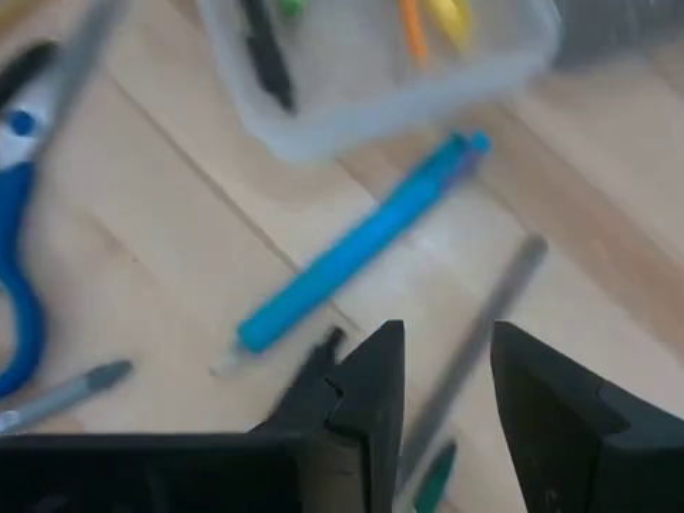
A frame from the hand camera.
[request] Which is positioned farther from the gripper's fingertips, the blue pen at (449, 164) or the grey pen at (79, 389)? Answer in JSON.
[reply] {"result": "grey pen"}
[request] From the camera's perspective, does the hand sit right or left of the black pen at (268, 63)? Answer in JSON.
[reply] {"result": "right"}
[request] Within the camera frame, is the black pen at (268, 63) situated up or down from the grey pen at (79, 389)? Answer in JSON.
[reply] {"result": "up"}
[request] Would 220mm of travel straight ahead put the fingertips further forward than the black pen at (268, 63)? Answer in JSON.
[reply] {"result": true}
